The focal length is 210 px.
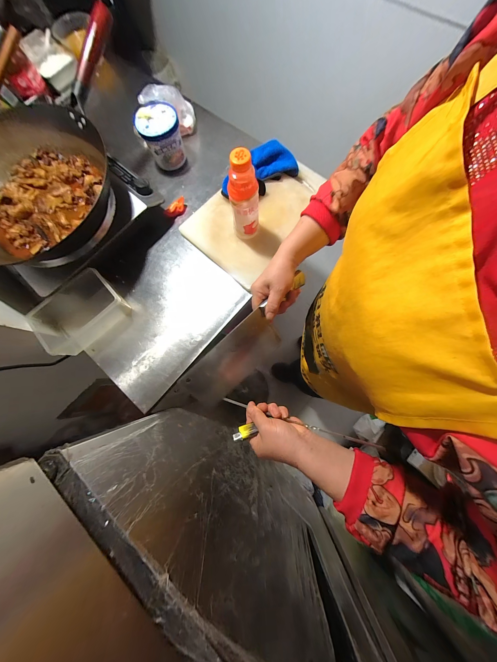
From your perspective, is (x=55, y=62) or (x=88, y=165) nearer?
(x=88, y=165)

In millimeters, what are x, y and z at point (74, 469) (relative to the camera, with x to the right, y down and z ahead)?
(-186, 148, 224)

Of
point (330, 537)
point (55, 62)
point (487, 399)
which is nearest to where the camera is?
point (487, 399)

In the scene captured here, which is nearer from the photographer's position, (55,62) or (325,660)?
(325,660)

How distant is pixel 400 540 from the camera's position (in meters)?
0.231

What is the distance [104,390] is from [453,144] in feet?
3.639

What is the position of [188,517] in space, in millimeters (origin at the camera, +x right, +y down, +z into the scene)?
(-81, 253, 285)

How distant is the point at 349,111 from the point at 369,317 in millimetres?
1530

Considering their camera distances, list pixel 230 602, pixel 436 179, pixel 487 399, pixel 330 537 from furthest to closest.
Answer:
pixel 330 537
pixel 230 602
pixel 436 179
pixel 487 399

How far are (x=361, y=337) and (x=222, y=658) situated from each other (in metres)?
0.316

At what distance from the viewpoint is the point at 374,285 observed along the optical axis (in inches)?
7.79

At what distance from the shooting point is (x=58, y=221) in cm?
50.5

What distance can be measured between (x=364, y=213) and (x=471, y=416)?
190mm

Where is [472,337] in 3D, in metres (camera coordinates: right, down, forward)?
(0.147, 0.004, 0.138)

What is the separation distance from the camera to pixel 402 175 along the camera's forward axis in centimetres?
17.9

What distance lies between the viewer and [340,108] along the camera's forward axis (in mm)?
1129

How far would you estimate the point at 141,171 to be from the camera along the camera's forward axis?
660 millimetres

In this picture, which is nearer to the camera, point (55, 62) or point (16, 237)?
point (16, 237)

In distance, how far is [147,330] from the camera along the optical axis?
21.56 inches

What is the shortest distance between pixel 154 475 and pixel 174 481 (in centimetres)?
4.0

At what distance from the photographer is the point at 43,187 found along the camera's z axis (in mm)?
535

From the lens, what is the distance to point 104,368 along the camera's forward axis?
0.537 m

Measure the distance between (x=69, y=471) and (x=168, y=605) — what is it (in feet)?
0.521
